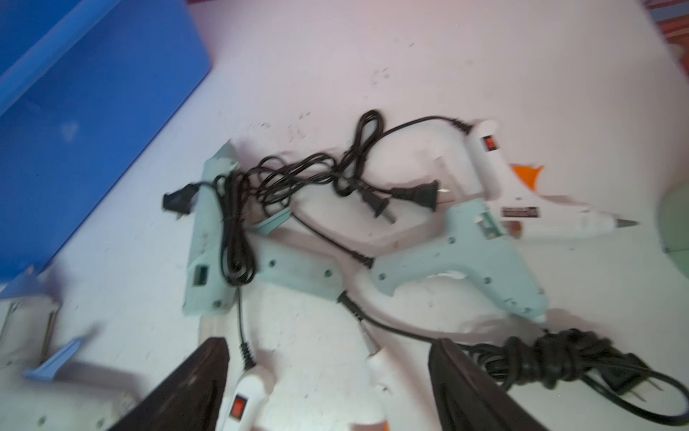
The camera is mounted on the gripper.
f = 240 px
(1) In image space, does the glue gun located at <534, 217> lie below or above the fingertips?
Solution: The glue gun located at <534, 217> appears above the fingertips in the photo.
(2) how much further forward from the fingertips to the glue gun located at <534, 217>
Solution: Depth-wise, along the approach, the glue gun located at <534, 217> lies in front of the fingers by 127 mm.
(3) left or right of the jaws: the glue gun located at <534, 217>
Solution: With respect to the fingers, the glue gun located at <534, 217> is located on the right.
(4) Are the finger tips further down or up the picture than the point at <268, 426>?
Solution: The finger tips are further up in the picture.
